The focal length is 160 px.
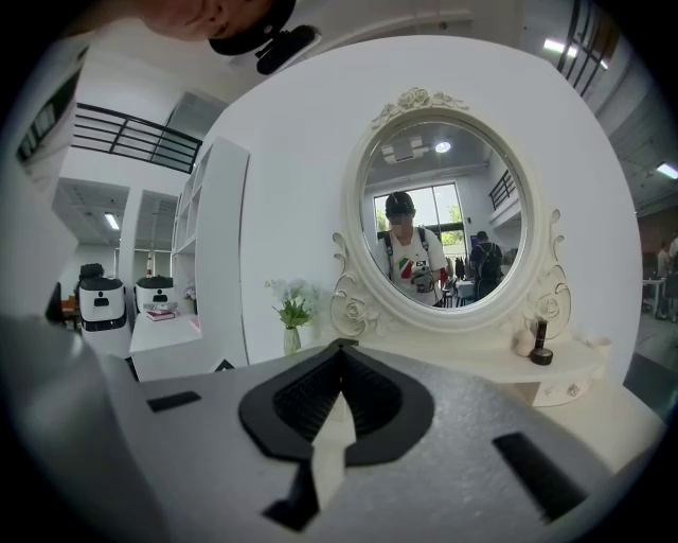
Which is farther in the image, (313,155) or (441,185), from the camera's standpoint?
(313,155)

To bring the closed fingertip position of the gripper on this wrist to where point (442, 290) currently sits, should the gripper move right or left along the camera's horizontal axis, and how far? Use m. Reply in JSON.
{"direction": "right", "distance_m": 0.262}

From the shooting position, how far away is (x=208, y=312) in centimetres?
66.3

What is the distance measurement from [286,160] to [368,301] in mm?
710

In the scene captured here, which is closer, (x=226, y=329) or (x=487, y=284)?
(x=487, y=284)

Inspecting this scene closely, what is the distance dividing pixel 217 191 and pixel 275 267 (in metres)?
0.586

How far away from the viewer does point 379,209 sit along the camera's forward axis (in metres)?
0.441

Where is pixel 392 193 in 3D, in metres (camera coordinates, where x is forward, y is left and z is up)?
(0.428, -0.148, 0.215)

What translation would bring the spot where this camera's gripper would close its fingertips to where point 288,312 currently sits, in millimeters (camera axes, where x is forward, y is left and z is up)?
(353, 152, -81)

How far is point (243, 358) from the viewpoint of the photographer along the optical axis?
0.797 meters

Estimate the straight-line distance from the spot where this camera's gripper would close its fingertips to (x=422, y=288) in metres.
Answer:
0.350

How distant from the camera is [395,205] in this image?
0.424 metres

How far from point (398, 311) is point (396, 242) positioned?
0.600 feet

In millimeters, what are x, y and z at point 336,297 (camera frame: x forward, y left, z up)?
(481, 15, -90)

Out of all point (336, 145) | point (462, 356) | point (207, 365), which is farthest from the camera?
point (207, 365)

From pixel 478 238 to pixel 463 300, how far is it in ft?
0.531

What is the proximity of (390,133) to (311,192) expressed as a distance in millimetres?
336

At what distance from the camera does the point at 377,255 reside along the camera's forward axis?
43.4cm

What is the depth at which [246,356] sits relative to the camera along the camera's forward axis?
0.816m

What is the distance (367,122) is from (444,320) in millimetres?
663

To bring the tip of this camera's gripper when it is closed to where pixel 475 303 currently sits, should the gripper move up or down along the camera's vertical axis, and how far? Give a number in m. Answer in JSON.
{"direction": "down", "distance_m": 0.035}

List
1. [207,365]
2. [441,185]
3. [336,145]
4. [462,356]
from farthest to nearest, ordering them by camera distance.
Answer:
[207,365]
[336,145]
[441,185]
[462,356]

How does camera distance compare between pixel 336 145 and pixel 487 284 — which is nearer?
pixel 487 284

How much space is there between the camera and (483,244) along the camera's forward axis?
32.0cm

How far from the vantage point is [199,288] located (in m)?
0.633

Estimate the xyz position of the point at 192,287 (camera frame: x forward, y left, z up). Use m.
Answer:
(0.953, 1.135, -0.154)

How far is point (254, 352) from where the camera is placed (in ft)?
2.539
